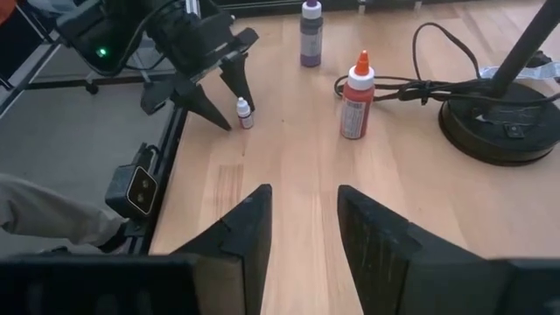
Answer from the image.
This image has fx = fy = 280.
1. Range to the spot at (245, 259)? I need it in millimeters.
About 66 mm.
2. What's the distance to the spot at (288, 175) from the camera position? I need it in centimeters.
About 34.9 cm.
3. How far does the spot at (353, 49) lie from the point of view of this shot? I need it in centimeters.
About 48.9 cm.
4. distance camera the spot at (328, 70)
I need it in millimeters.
About 461 mm.
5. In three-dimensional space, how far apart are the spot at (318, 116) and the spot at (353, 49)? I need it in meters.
About 0.172 m.
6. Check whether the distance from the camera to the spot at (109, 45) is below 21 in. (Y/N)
Y.
